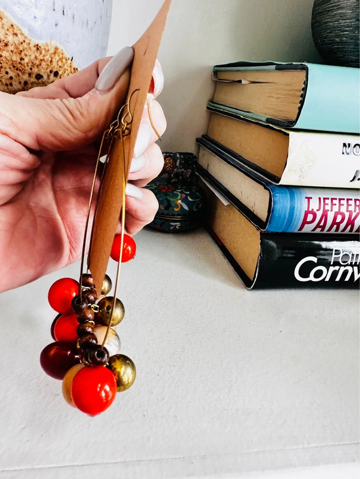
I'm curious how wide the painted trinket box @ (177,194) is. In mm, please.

60 mm.

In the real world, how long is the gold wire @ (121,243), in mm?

63 mm.

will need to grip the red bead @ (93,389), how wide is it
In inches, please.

0.5 in.

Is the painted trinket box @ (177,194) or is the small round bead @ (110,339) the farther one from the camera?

The painted trinket box.

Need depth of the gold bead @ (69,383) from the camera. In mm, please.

150 mm.

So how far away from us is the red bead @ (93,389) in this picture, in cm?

14.2 cm.

